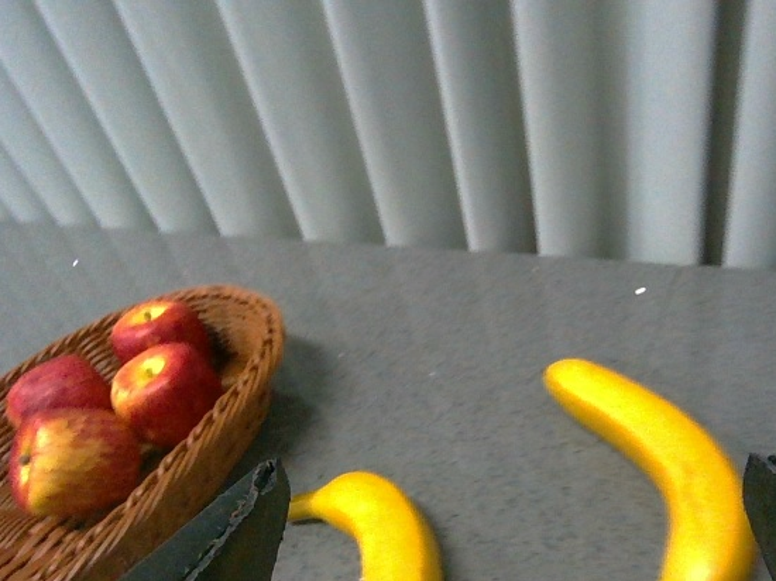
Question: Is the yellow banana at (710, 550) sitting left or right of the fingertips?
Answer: right

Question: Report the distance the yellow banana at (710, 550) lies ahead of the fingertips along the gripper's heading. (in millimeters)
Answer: 93 millimeters

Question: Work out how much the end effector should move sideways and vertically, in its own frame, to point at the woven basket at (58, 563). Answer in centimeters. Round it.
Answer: left: 20 centimeters and down: 16 centimeters

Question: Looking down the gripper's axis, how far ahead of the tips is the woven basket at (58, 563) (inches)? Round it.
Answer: 4 inches

